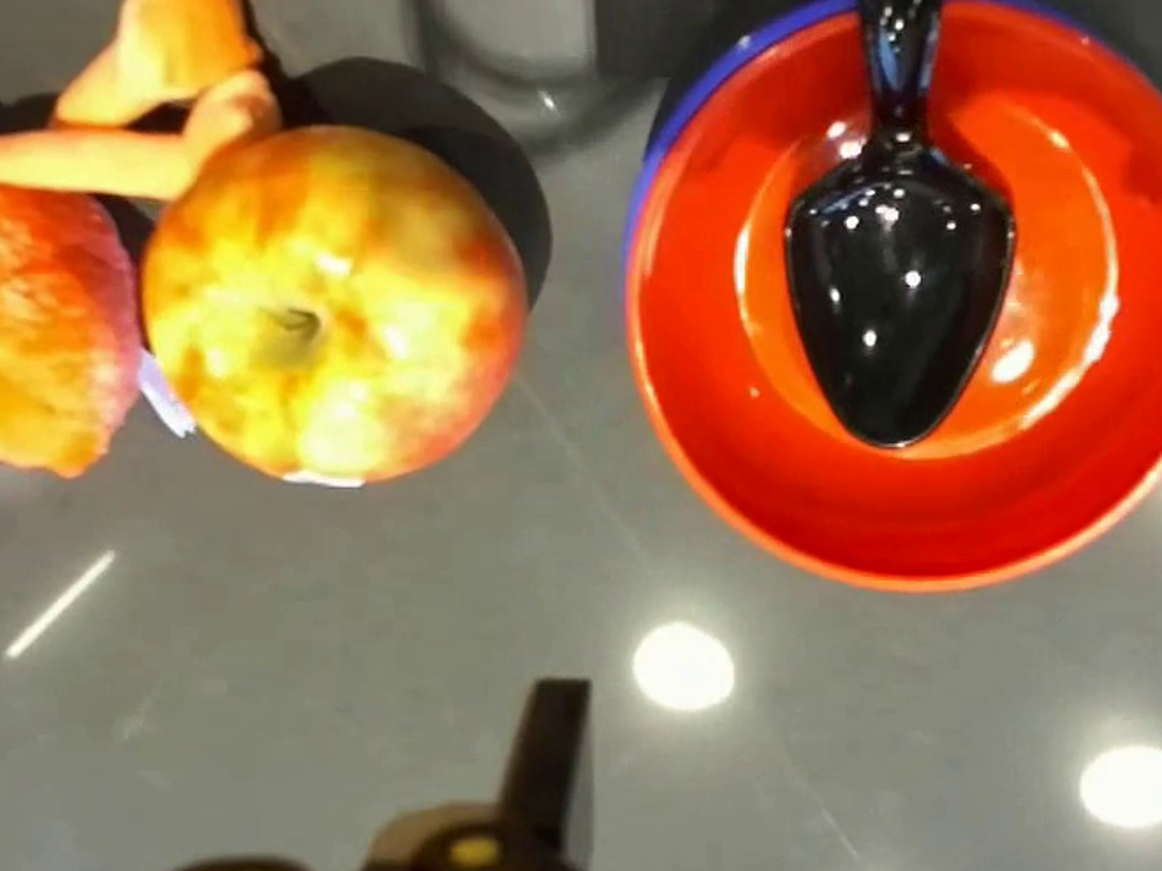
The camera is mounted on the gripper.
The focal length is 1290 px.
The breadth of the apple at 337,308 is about 8.2 centimetres.
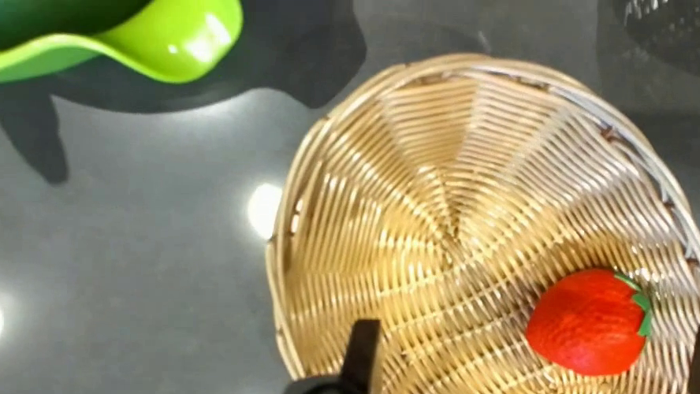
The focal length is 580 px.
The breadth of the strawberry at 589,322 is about 4.5 centimetres.
